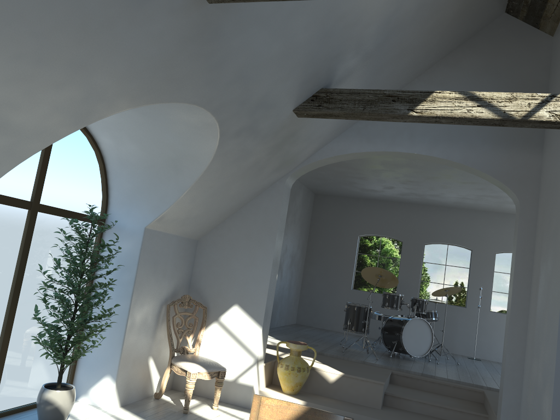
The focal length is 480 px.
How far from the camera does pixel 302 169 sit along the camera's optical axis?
5.88 m

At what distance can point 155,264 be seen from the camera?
5.22 meters

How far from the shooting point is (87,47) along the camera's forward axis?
2701 mm

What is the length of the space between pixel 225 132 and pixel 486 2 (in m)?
3.02

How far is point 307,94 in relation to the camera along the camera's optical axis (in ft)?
14.8

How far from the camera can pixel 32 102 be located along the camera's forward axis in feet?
9.23

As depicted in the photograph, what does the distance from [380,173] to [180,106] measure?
4.97 meters

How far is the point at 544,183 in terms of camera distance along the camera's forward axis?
15.6 feet

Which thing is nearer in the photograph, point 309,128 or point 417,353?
point 309,128

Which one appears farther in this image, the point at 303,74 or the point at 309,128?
the point at 309,128

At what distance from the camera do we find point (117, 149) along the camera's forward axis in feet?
15.9

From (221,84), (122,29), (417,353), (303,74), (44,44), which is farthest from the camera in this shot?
(417,353)

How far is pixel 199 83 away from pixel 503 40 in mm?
3678

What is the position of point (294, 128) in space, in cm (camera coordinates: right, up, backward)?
(15, 83, -494)

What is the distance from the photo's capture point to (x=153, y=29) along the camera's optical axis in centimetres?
285

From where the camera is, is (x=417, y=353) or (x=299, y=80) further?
(x=417, y=353)

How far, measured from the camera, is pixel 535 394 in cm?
413

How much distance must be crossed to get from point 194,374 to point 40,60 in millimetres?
3519

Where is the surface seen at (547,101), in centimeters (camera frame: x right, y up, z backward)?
(217, 88, -393)

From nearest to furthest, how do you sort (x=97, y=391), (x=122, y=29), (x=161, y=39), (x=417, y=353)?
(x=122, y=29) < (x=161, y=39) < (x=97, y=391) < (x=417, y=353)

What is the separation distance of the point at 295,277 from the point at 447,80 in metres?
5.87

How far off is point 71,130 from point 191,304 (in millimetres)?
3015

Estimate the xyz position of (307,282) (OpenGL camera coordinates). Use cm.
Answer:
(62, -162, -1082)
